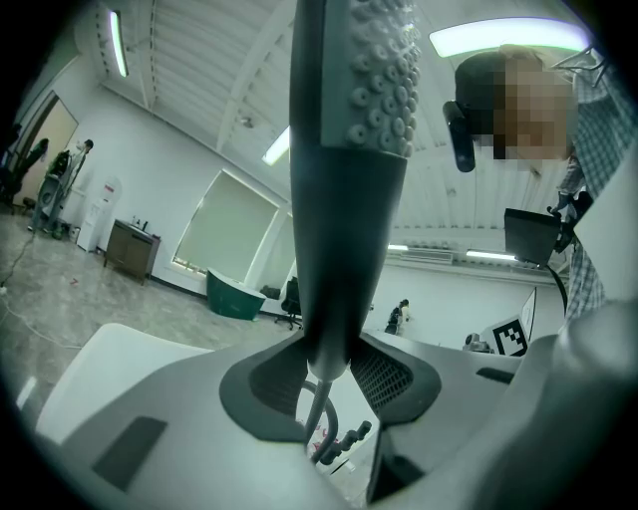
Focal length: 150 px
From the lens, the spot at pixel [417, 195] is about two hundred seven centimetres away.
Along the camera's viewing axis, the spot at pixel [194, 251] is two hundred forty-one centimetres out.
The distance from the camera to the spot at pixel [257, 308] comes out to two hundred sixty-nine centimetres.
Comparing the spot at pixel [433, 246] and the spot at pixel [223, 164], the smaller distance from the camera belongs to the spot at pixel [223, 164].
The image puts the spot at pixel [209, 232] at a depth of two hundred fifty-seven centimetres.
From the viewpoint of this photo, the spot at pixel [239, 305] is two hundred forty centimetres away.
